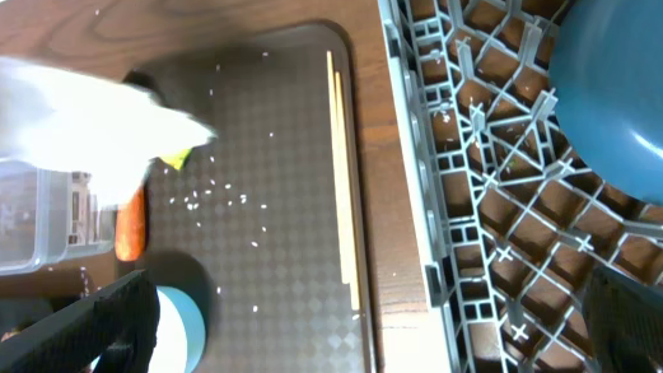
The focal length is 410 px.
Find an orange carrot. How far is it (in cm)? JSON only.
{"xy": [130, 228], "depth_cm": 46.0}
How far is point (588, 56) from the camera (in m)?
0.288
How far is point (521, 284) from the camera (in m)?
0.361
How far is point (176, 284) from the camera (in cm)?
46.0
